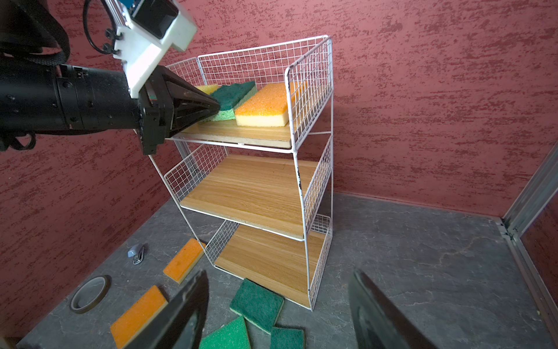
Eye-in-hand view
**Question:** Trimming the image from the bottom edge upward, which of the top tier or the dark green sponge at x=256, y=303 stays visible longer?
A. the top tier B. the dark green sponge
**Answer:** A. the top tier

**Question:** If I rotate the picture 270 degrees clockwise, is the gripper above or below the dark green sponge?
A. below B. above
**Answer:** B. above

**Question:** In a top-to-bottom list of what's in the photo, would the top tier be placed ahead of the dark green sponge?
A. yes B. no
**Answer:** A. yes

